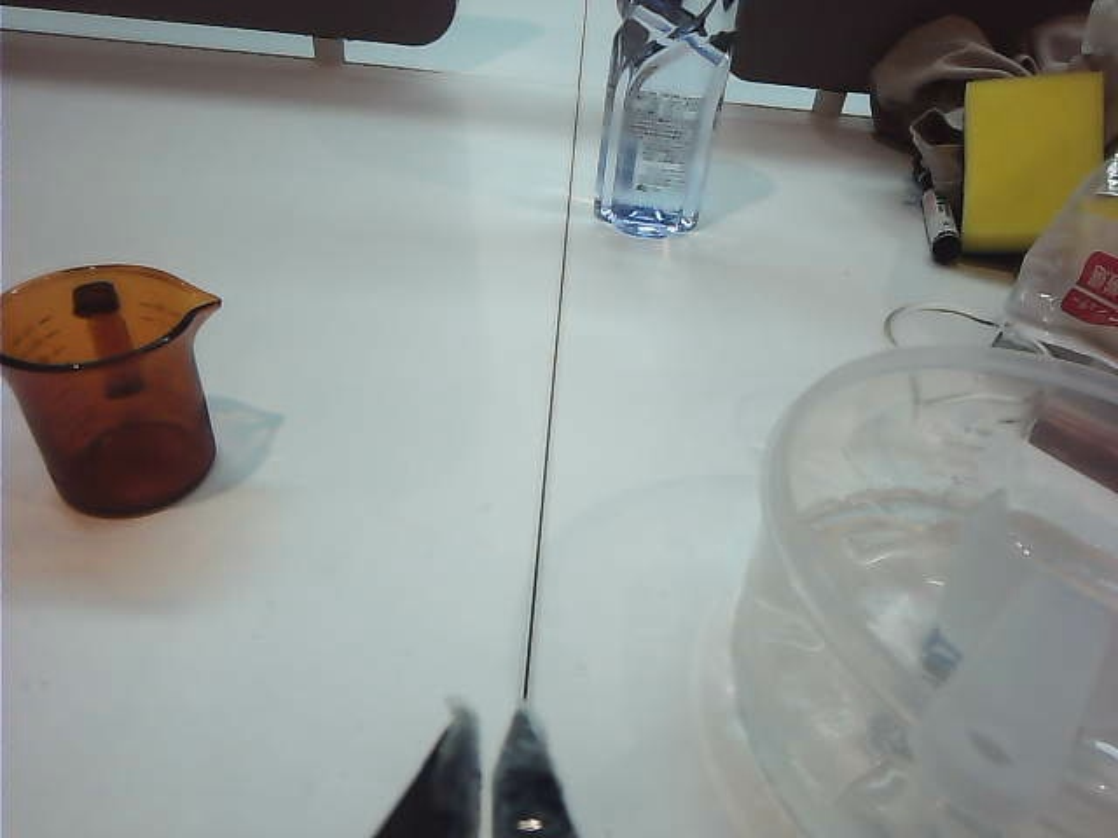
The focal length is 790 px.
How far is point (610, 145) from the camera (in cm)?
43.5
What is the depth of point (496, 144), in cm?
53.5
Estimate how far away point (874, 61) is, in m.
0.610
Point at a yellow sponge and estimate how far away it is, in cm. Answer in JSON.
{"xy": [1035, 126], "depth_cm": 44.3}
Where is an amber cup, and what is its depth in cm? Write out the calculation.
Location: (98, 339)
Opposite edges: (110, 266), (110, 515)
Size in pixels = 515 - 266 = 249 px
Physical size ≈ 8.0 cm
Distance = focal length · physical size / size in pixels = 790 · 8.0 / 249 = 25.4 cm
